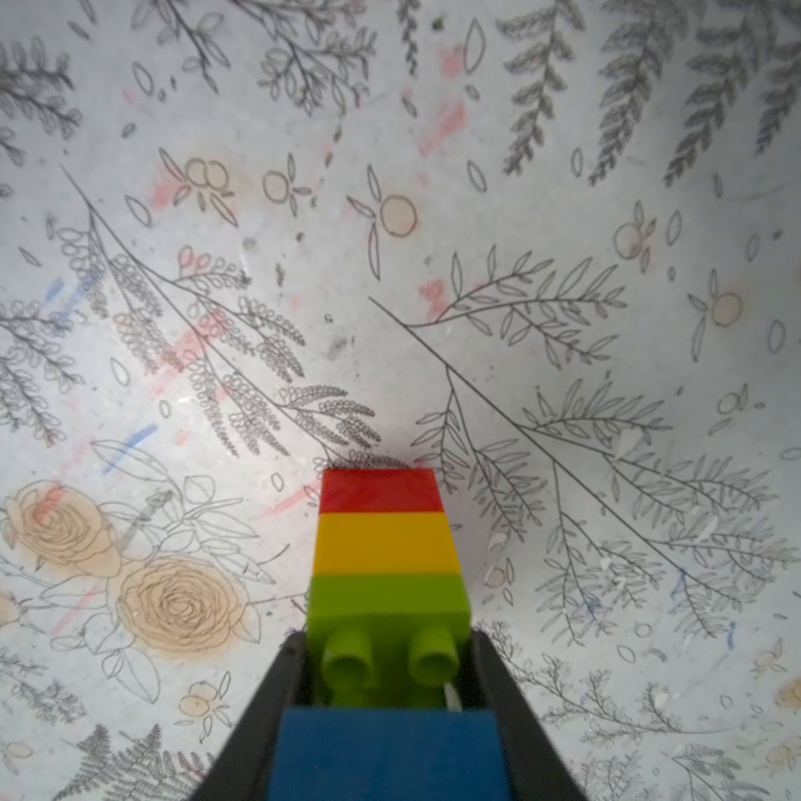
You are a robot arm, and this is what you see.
Measured at the fingertips, my distance to the blue brick at (387, 755) is 3 centimetres.
